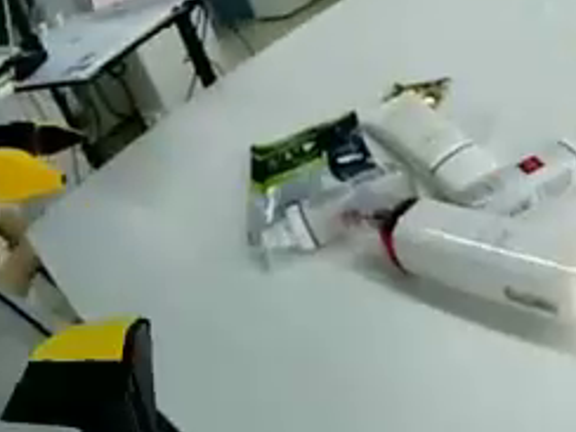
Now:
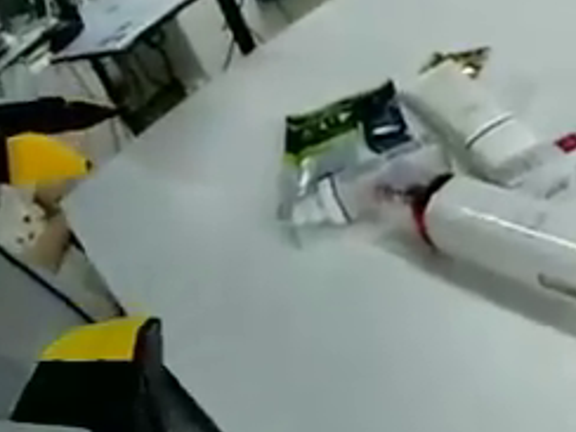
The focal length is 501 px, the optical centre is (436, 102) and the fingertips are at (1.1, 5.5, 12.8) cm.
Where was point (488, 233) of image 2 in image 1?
[454, 252]
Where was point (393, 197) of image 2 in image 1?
[360, 221]
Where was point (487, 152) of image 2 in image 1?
[450, 177]
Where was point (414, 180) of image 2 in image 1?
[380, 205]
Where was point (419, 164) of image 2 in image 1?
[384, 190]
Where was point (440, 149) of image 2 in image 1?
[404, 176]
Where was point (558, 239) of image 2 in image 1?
[522, 255]
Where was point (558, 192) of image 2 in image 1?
[521, 211]
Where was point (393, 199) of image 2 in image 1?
[360, 223]
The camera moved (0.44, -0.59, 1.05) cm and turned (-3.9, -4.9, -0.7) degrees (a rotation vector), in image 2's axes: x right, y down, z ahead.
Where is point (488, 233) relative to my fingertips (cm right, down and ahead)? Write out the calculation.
In image 1: (454, 252)
Lens distortion: small
With the camera's turn undone = (454, 252) rotated by (3.9, 4.9, 0.7) degrees = (495, 217)
Disparity in y = 217 - 233 = -16 px
Pixels from centre = 217 - 102 = 115 px
Depth = (focal length · move down - pixels from centre · move ahead) / disparity = (501 · (-0.59) - 115 · 1.05) / (-16) = (-295.59 - 120.75) / (-16) = -416.34 / (-16) = 26.0 cm
Right of the camera ≈ 2.8 cm
Down from the camera ≈ 7.1 cm
Offset = (right, down, depth) - fingertips = (2.8, 7.1, 26.0) - (1.1, 5.5, 12.8) = (1.7, 1.6, 13.2) cm
Between the fingers? no
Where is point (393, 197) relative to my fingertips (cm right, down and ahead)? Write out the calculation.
In image 1: (360, 221)
Lens distortion: too large to triangulate
Depth by eye ≈ 34.3 cm
Right of the camera = (x - centre x) · depth / focal length = (393 - 436) · 34.3 / 501 = -2.9 cm
Down from the camera = (y - centre y) · depth / focal length = (197 - 102) · 34.3 / 501 = 6.5 cm
Offset = (right, down, depth) - fingertips = (-2.9, 6.5, 34.3) - (1.1, 5.5, 12.8) = (-4.0, 1.0, 21.5) cm
Between the fingers? no
